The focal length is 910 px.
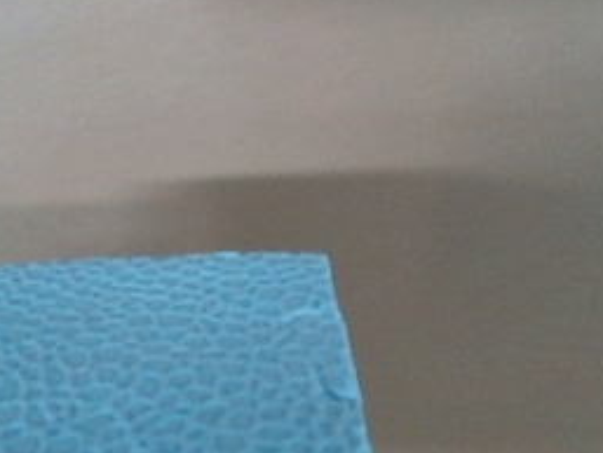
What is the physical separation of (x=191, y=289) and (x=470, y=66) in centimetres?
9.1

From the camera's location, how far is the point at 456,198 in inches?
8.26

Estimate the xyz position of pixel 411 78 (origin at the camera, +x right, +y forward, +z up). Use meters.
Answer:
(0.024, 0.201, 0.033)

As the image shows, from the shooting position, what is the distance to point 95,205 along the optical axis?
207 mm

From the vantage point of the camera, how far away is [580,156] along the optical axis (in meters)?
0.208

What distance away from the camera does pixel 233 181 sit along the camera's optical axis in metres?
0.207

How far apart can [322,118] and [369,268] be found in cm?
3.7

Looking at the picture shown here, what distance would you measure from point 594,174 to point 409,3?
57 millimetres

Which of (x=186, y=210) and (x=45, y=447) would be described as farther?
(x=186, y=210)

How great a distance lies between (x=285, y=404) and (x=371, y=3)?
0.352 feet

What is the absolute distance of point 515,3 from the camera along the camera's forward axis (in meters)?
0.197

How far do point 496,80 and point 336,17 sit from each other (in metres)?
0.038

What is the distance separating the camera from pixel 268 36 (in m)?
0.197

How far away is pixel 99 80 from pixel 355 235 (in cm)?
6.8

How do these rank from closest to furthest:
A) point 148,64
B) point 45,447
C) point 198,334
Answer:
point 45,447 < point 198,334 < point 148,64

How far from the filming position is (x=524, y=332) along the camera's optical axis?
0.220 metres

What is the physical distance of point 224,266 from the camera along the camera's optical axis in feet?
0.494

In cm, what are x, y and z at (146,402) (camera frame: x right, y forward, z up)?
(-2.0, 11.6, -2.2)

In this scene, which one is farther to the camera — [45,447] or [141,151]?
[141,151]

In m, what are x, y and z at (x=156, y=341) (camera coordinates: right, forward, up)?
(-0.021, 0.129, -0.016)

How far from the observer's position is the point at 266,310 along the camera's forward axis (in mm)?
138

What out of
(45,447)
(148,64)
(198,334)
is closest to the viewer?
(45,447)

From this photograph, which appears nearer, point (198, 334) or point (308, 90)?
point (198, 334)
